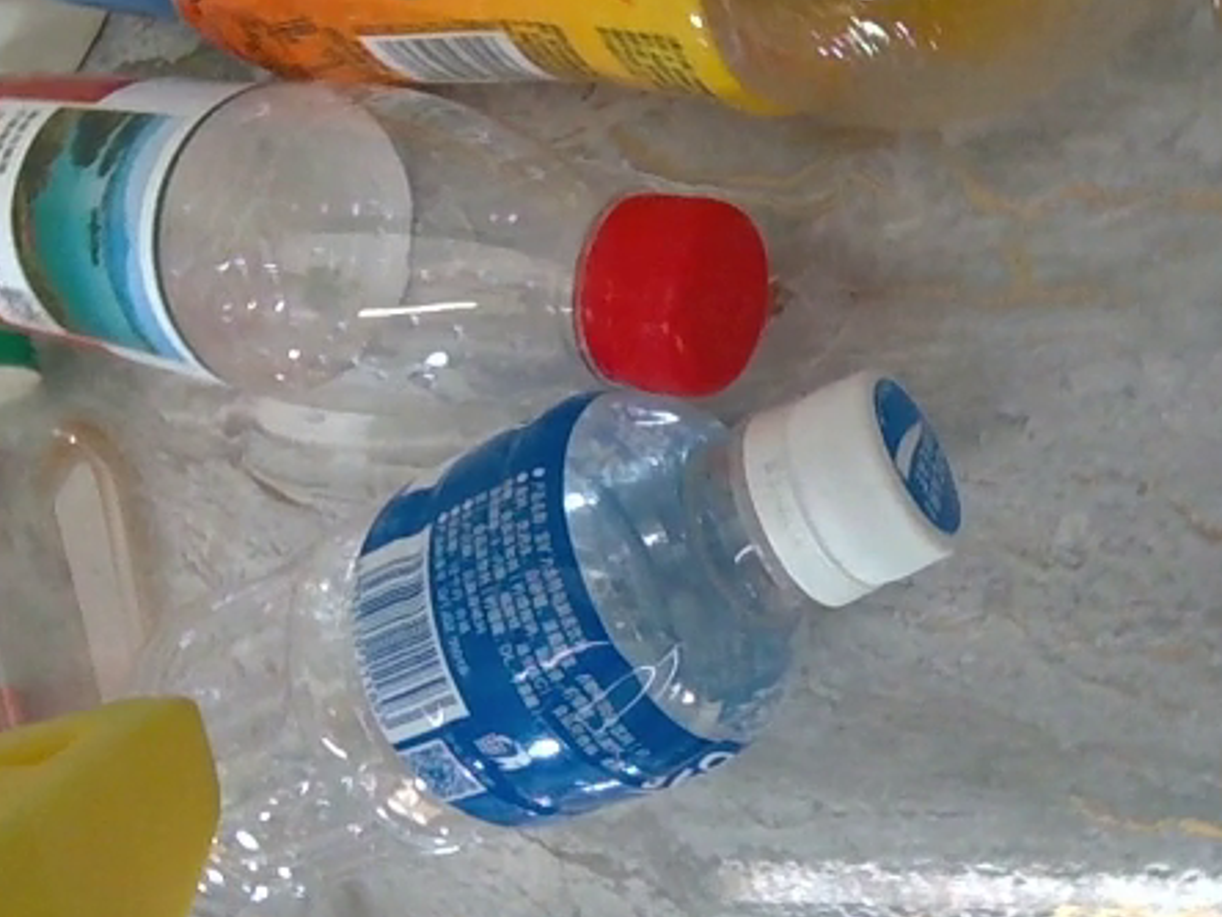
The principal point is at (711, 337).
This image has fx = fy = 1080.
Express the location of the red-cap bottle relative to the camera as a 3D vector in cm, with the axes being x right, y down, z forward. [-0.6, -1.1, 16.1]
